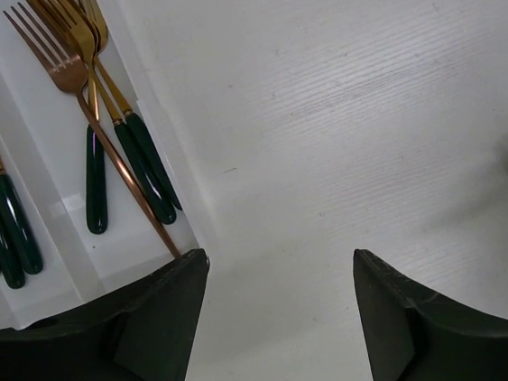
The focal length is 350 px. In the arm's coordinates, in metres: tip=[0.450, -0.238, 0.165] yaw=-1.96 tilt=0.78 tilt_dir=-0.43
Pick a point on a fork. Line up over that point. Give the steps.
Fork: pixel (67, 70)
Going straight down, the gripper lands at: (276, 218)
Error right in the image ≈ -0.152 m
Error up in the image ≈ 0.113 m
Image right, in the arm's axes = (cos(yaw), sin(yaw)) = (cos(-1.96), sin(-1.96)) = (-0.379, -0.925)
Image up, in the arm's axes = (-sin(yaw), cos(yaw)) = (0.925, -0.379)
Move = error right * image right + error up * image up = -0.152 * (-0.379, -0.925) + 0.113 * (0.925, -0.379) = (0.162, 0.098) m
Target = tip + move = (0.450, -0.238) + (0.162, 0.098) = (0.612, -0.140) m
Distance to move = sqrt(0.162^2 + 0.098^2) = 0.189 m
Lined up before the move (within 0.02 m)? 0.189 >= 0.02, so no
